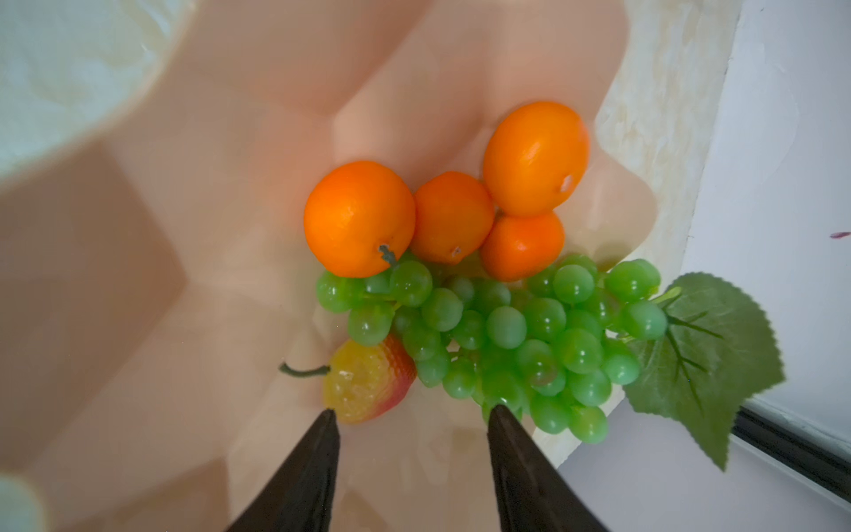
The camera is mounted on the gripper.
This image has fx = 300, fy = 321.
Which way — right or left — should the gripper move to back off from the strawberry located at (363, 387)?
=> right
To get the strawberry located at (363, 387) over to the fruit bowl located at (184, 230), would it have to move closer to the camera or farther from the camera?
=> closer
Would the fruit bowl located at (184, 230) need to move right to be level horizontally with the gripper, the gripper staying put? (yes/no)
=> yes
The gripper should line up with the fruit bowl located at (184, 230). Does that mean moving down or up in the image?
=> up
